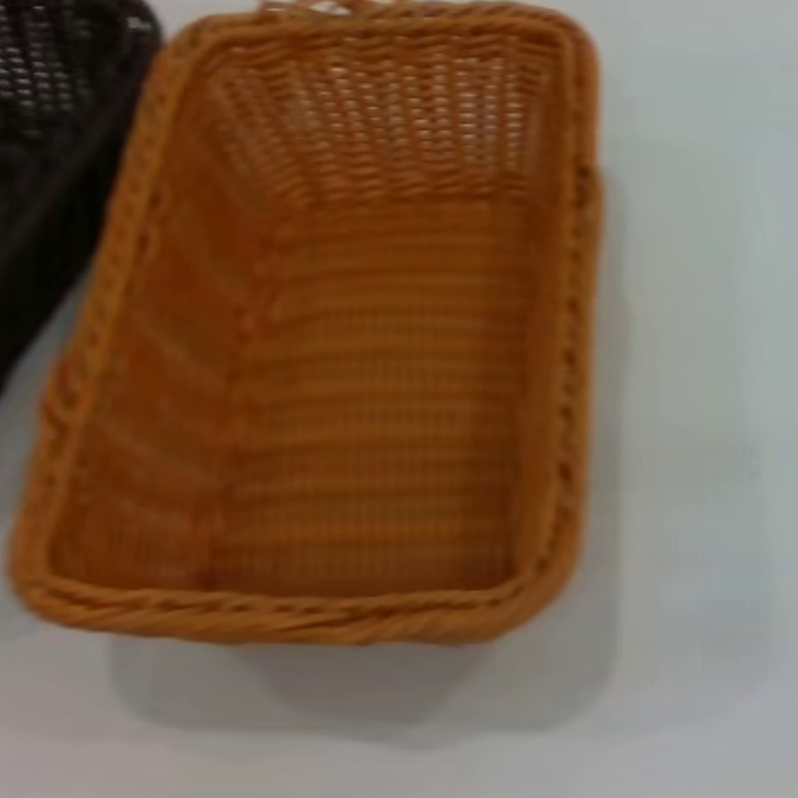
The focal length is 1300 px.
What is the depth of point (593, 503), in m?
0.538
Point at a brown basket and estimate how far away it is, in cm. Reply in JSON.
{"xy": [311, 431], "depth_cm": 56.4}
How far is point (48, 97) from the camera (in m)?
0.675
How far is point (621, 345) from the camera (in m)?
0.579
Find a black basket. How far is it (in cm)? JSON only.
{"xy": [31, 56], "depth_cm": 66.4}
